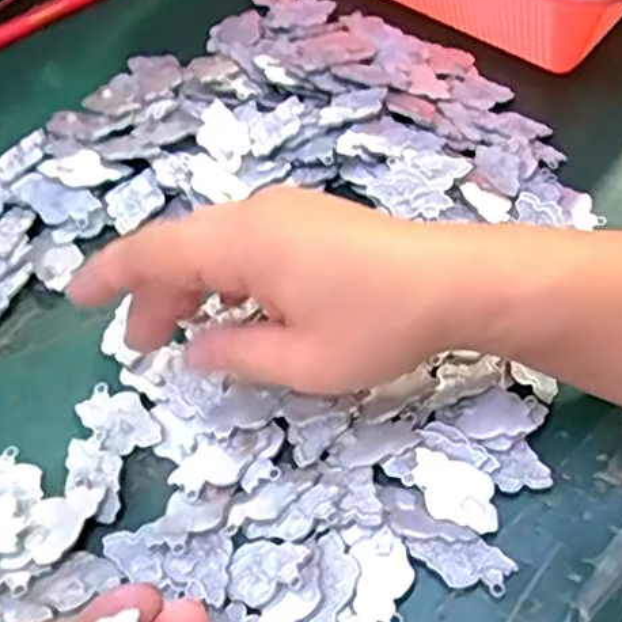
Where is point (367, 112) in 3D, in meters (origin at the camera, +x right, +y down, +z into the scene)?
(0.028, -0.095, 0.374)

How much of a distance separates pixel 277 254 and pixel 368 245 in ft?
0.10

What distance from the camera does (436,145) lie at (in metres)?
0.37

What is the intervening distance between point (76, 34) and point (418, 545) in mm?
354

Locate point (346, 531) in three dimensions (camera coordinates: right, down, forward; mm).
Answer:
(14, 81, 290)

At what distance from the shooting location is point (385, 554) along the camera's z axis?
280 millimetres

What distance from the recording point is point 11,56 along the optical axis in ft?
1.55

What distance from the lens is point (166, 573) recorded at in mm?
291

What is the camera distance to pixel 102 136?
1.323ft

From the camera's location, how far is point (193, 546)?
0.29m

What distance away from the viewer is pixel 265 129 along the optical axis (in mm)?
389

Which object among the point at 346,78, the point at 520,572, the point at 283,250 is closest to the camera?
the point at 283,250

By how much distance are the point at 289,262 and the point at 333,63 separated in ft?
0.62

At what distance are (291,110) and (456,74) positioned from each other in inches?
3.75

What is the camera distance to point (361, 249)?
0.825 ft

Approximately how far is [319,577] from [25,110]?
0.30 metres

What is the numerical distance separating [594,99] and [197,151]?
0.681ft

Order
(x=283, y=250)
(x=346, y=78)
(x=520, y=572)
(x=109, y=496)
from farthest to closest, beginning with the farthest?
(x=346, y=78) > (x=109, y=496) > (x=520, y=572) > (x=283, y=250)

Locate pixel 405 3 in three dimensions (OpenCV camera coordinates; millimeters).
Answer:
(54, -173, 436)

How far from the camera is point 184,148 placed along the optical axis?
392 mm

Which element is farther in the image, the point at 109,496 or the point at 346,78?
the point at 346,78

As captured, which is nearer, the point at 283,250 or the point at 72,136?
the point at 283,250
